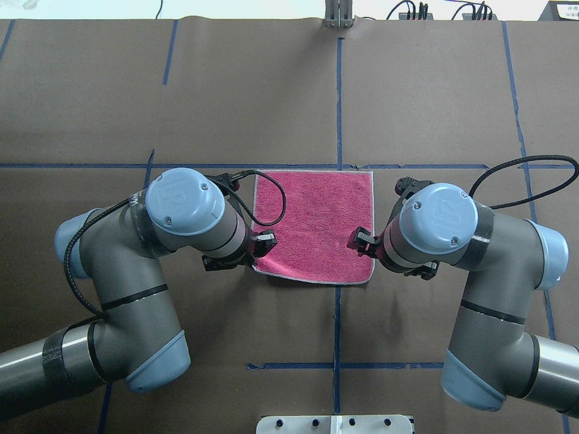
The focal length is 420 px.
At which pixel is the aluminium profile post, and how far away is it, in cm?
(338, 14), 99.2 cm
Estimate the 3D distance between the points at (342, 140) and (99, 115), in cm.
54.4
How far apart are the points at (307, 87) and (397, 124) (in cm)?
22.7
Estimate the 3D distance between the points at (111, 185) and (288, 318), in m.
0.467
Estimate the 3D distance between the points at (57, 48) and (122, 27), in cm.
15.2
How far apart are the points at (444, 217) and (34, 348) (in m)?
0.476
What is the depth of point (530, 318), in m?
0.789
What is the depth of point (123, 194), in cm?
86.8
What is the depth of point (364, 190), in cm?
87.6
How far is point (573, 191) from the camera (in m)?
0.887
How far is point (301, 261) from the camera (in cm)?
82.1
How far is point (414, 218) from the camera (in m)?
0.450
